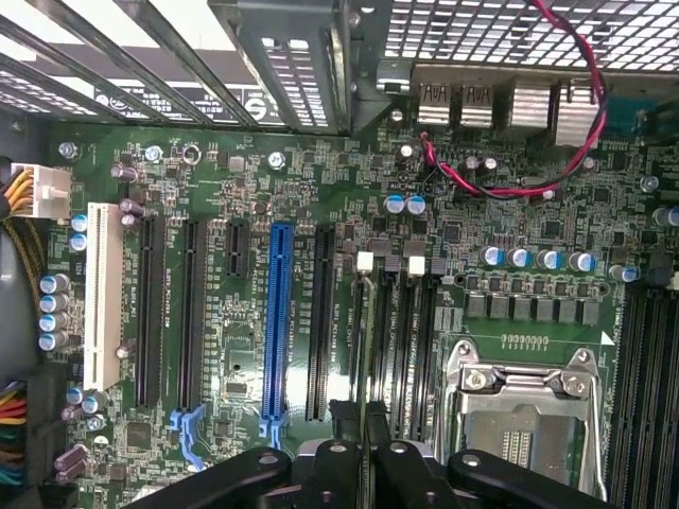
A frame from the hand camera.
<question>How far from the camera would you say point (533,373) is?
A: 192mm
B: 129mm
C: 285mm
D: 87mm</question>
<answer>A</answer>
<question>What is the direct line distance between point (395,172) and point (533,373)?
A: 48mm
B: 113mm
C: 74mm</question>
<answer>B</answer>
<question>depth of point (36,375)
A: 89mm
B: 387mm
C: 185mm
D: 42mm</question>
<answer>C</answer>
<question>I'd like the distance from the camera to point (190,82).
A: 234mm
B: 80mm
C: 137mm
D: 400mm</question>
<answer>C</answer>
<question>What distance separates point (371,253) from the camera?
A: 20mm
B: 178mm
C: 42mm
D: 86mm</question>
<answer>B</answer>
